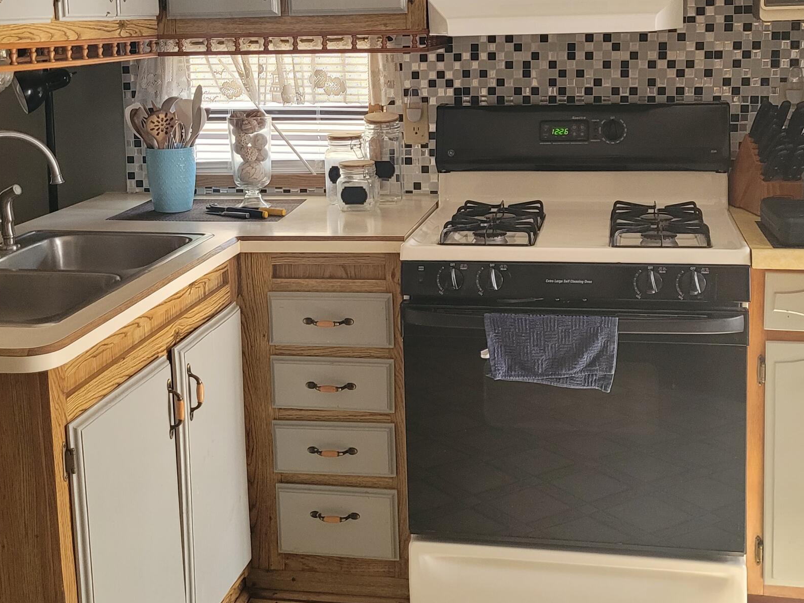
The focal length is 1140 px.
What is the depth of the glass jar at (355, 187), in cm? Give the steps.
Opposite edges: (326, 183), (377, 183)
True size ≈ 14.0 cm
Apparent size = 377 - 326 = 51 px
Distance from the camera = focal length × true size / apparent size = 1140 × 14.0 / 51 = 312.9 cm
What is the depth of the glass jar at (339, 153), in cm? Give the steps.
Opposite edges: (332, 132), (332, 201)
True size ≈ 19.5 cm
Apparent size = 201 - 132 = 69 px
Distance from the camera = focal length × true size / apparent size = 1140 × 19.5 / 69 = 322.2 cm
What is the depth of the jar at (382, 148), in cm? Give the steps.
Opposite edges: (381, 106), (380, 200)
True size ≈ 25.9 cm
Apparent size = √((381 - 380)² + (200 - 106)²) = 94 px
Distance from the camera = focal length × true size / apparent size = 1140 × 25.9 / 94 = 314.1 cm
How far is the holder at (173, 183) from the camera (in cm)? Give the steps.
Opposite edges: (170, 148), (170, 213)
True size ≈ 17.7 cm
Apparent size = 213 - 148 = 65 px
Distance from the camera = focal length × true size / apparent size = 1140 × 17.7 / 65 = 310.4 cm
